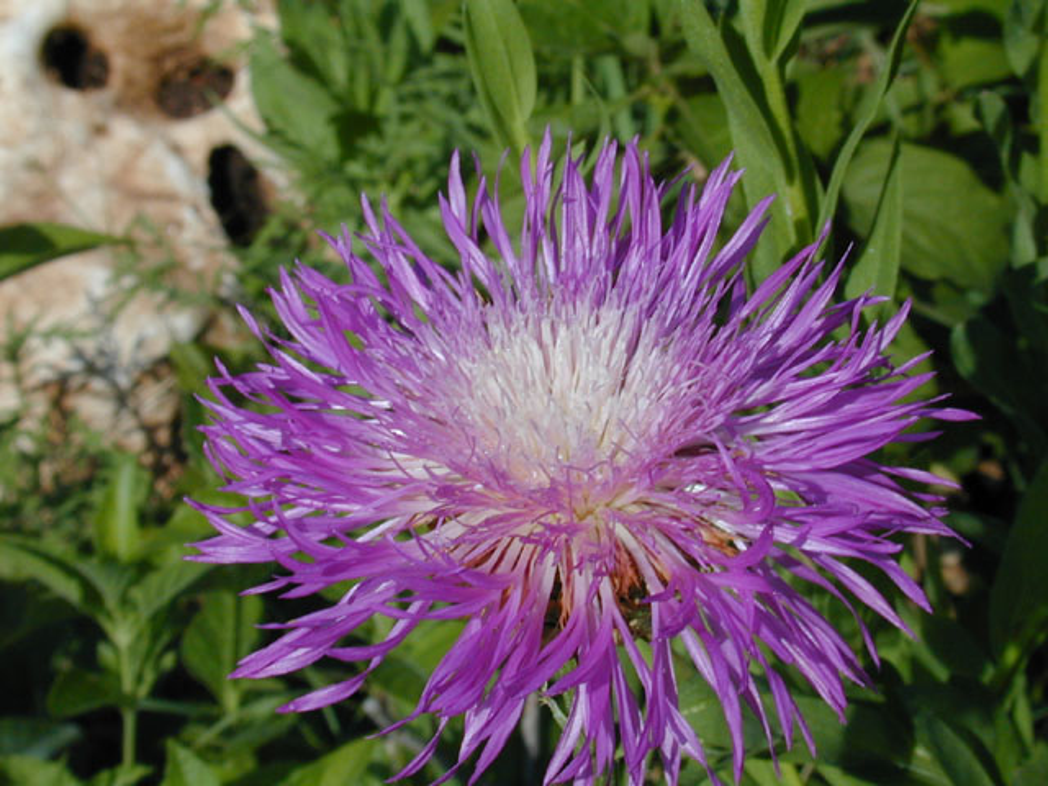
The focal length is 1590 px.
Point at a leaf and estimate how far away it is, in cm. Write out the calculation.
Pixel: (881, 241)
Endpoints: (870, 313), (898, 140)
Span in the image = sqrt((898 - 870)**2 + (313 - 140)**2) = 175 px
Actual span ~ 2.3 cm
Distance = focal length * actual span / span in the image = 1590 * 2.3 / 175 = 20.9 cm
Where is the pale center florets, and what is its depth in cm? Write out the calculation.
Pixel: (565, 400)
Endpoints: (459, 415), (670, 383)
Span in the image = sqrt((670 - 459)**2 + (415 - 383)**2) = 213 px
Actual span ~ 2.8 cm
Distance = focal length * actual span / span in the image = 1590 * 2.8 / 213 = 20.9 cm
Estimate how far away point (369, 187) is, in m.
0.300
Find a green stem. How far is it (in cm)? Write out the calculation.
Pixel: (126, 708)
Endpoints: (121, 639), (128, 768)
Span in the image = sqrt((128 - 121)**2 + (768 - 639)**2) = 129 px
Actual span ~ 2.1 cm
Distance = focal length * actual span / span in the image = 1590 * 2.1 / 129 = 25.9 cm
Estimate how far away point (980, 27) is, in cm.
28.6
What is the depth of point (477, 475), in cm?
19.7
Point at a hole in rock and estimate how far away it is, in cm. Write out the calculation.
Pixel: (236, 194)
Endpoints: (223, 144), (249, 244)
Span in the image = sqrt((249 - 223)**2 + (244 - 144)**2) = 103 px
Actual span ~ 2.3 cm
Distance = focal length * actual span / span in the image = 1590 * 2.3 / 103 = 35.5 cm
